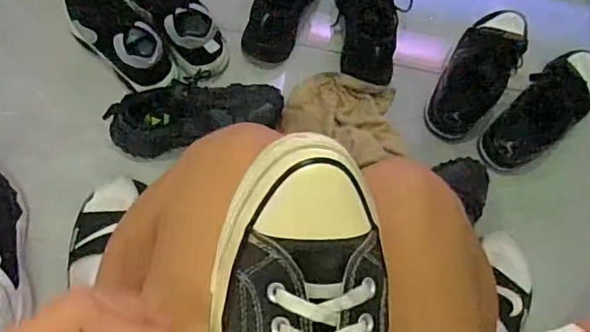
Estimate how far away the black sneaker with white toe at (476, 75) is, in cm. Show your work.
Opposite edges: (516, 11), (437, 137)
True span ≈ 26.2 cm
Span in the image = √((516 − 437)² + (137 − 11)²) = 149 px
Focal length ≈ 520 px
Distance from the camera = focal length × true span ÷ span in the image = 520 × 26.2 ÷ 149 = 91.4 cm
